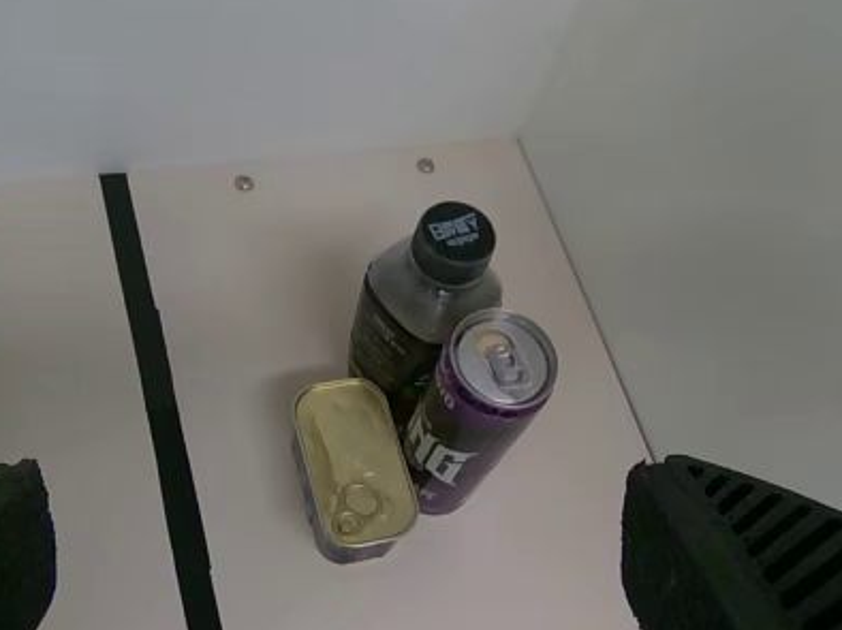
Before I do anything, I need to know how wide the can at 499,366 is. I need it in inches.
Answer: 2.0 inches
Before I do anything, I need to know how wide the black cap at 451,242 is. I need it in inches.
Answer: 1.5 inches
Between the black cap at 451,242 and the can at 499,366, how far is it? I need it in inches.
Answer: 2.6 inches
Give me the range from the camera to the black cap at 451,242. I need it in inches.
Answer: 16.1 inches
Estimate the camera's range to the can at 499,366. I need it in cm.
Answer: 40.1 centimetres
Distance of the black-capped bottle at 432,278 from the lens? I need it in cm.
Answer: 42.0 centimetres
